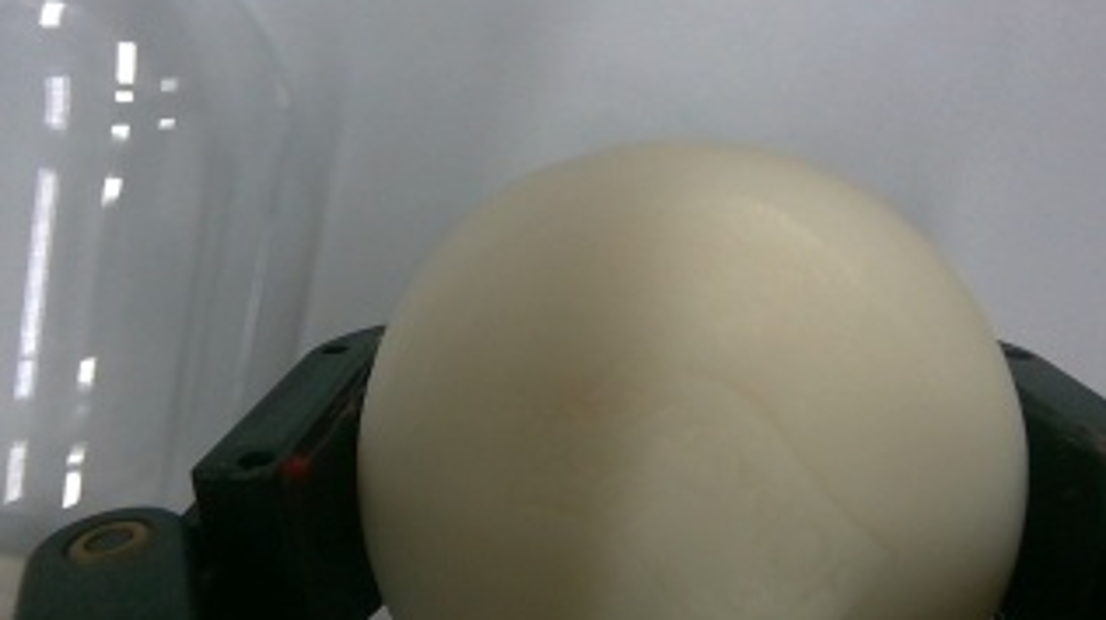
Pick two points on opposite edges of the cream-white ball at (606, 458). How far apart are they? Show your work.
True size ≈ 6.5 cm
Edge pixels: (362, 458), (1023, 458)
Size in the image = 1023 − 362 = 661 px
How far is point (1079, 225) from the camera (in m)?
0.117
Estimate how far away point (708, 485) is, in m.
0.067
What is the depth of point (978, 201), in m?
0.117
